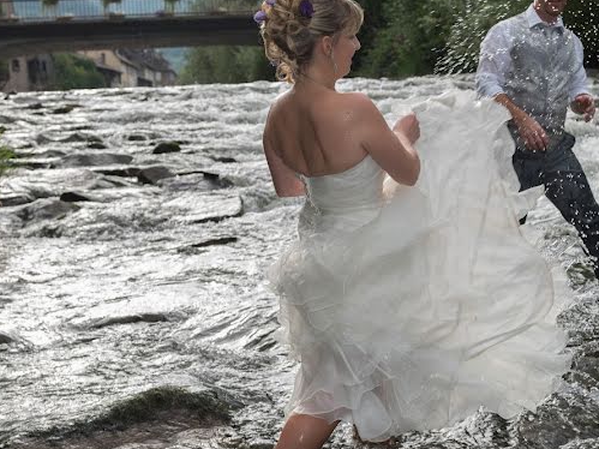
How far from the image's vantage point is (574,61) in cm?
637

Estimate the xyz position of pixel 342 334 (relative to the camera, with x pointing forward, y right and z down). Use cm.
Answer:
(377, 16, 41)

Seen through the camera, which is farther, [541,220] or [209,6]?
[209,6]

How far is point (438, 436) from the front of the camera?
441 cm

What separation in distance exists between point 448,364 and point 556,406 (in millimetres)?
1087

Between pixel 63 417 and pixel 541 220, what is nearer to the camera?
pixel 63 417

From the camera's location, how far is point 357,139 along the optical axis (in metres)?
3.67

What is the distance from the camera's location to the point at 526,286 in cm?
385

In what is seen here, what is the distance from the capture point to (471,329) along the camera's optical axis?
12.4 ft

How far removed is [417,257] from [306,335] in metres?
0.52

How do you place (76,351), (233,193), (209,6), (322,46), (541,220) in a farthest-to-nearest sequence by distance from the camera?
1. (209,6)
2. (233,193)
3. (541,220)
4. (76,351)
5. (322,46)

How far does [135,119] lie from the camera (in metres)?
22.2

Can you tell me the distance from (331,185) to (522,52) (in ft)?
9.81

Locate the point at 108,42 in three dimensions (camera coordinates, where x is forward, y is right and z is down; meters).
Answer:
(57.81, -10.66, -10.22)

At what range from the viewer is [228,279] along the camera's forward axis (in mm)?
7753

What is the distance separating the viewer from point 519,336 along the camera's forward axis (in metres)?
3.88

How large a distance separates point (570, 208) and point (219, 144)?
429 inches

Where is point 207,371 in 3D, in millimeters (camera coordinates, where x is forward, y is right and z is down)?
(5513, -491, 788)

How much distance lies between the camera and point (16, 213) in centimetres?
1084

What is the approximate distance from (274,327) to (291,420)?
8.03ft

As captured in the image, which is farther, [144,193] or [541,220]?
[144,193]

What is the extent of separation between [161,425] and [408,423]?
1.38 metres

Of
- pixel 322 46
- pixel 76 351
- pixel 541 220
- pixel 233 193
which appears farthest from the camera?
pixel 233 193
